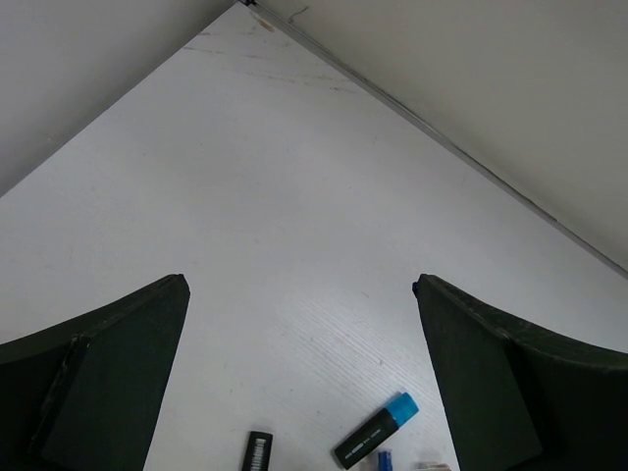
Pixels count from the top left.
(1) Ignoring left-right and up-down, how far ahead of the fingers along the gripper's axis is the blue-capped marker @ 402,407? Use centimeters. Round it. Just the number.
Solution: 4
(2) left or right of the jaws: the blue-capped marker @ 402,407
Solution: right
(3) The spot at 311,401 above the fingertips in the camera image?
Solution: no
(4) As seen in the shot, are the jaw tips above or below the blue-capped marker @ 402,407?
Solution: above
